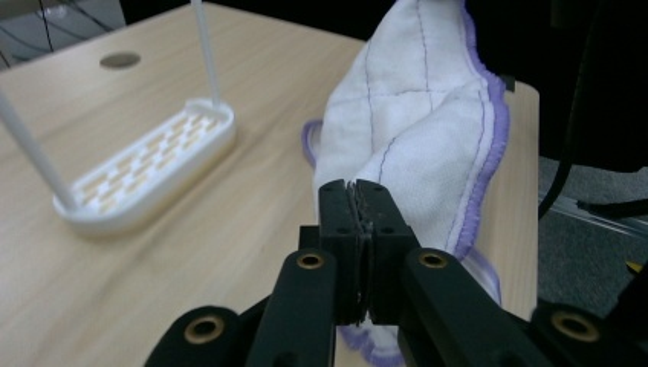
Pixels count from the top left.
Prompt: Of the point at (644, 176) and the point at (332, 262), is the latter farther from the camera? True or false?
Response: False.

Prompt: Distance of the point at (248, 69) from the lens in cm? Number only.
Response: 43.8

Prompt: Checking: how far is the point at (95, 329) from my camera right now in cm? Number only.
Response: 19.6

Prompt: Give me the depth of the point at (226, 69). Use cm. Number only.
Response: 43.4

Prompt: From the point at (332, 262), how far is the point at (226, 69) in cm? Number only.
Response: 42.1

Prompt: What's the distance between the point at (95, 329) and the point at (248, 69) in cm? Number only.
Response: 34.2

